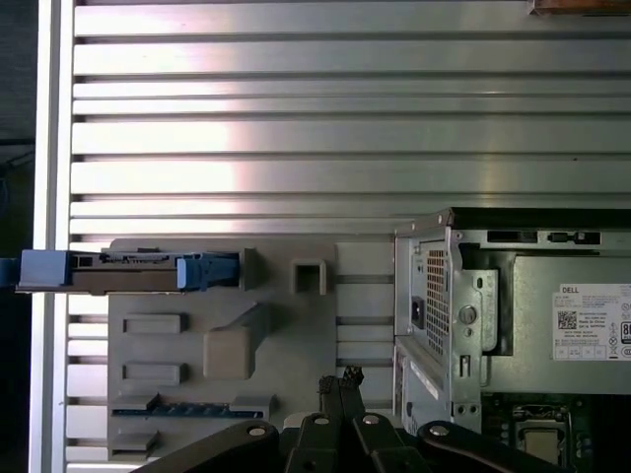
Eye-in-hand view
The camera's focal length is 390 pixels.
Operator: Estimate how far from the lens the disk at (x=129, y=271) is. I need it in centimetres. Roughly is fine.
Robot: 22 cm
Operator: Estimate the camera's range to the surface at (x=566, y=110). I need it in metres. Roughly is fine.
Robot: 0.37 m
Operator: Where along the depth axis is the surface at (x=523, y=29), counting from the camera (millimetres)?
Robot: 376 mm
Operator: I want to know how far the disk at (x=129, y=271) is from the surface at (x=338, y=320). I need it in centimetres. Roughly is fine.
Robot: 21 cm
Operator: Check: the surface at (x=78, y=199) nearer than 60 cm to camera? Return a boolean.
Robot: true
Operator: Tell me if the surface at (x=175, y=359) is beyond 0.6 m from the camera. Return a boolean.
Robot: false
